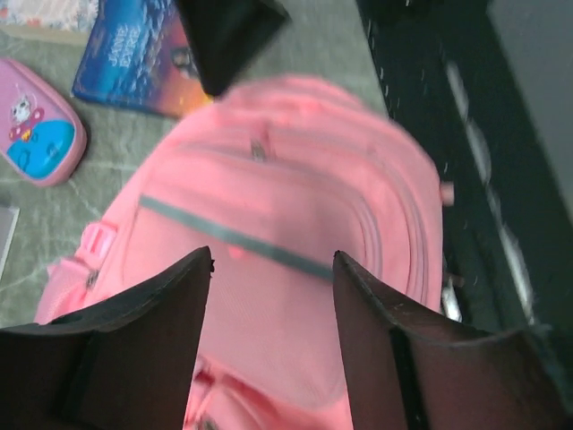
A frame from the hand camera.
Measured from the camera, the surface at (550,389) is 32 mm away.
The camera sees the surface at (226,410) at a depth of 248 mm.
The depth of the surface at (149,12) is 424 mm.
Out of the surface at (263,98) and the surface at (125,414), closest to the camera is the surface at (125,414).
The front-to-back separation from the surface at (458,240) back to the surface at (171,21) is 100 mm.
